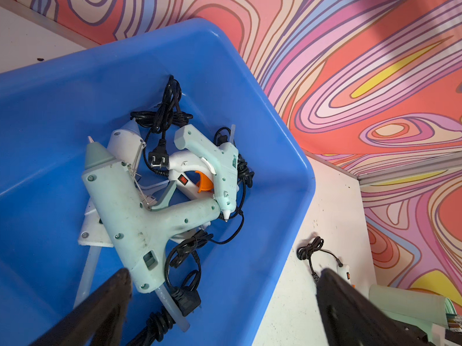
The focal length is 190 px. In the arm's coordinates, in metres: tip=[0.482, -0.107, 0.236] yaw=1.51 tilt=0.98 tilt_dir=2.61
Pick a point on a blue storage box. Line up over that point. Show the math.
Blue storage box: at (35, 120)
Going straight down, the gripper lands at: (147, 263)
Offset right in the picture: about -0.118 m
Offset up in the picture: about 0.116 m
Picture right, in the arm's axes = (cos(yaw), sin(yaw)) = (cos(1.51), sin(1.51)) = (0.061, 0.998)
Picture up, in the arm's axes = (-sin(yaw), cos(yaw)) = (-0.998, 0.061)
Move = offset right * picture right + offset up * picture up = -0.118 * (0.061, 0.998) + 0.116 * (-0.998, 0.061) = (-0.123, -0.111) m
Target = tip + move = (0.482, -0.107) + (-0.123, -0.111) = (0.359, -0.218) m
Distance to move = sqrt((-0.123)^2 + (-0.111)^2) = 0.166 m
Lined up already (within 0.02 m)? 0.166 >= 0.02, so no
